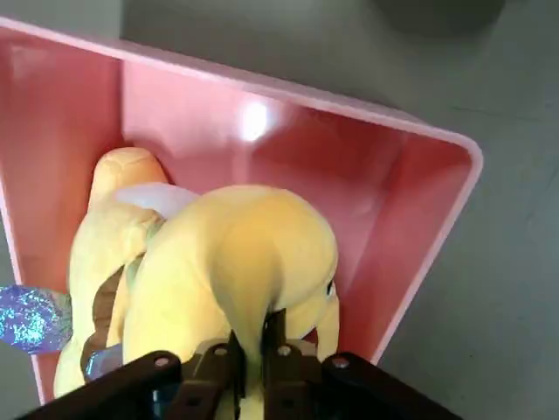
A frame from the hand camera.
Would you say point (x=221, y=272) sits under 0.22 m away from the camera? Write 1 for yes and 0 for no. 1
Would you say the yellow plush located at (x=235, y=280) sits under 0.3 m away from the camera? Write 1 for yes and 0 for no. 1
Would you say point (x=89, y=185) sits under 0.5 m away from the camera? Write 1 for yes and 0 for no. 1
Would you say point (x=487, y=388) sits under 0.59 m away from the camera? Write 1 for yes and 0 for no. 1
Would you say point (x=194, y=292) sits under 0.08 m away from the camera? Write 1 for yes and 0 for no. 0
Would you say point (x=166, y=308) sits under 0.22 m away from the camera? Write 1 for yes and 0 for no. 1
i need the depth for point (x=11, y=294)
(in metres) About 0.197 m.
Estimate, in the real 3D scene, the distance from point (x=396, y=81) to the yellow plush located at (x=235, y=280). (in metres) About 0.178 m.
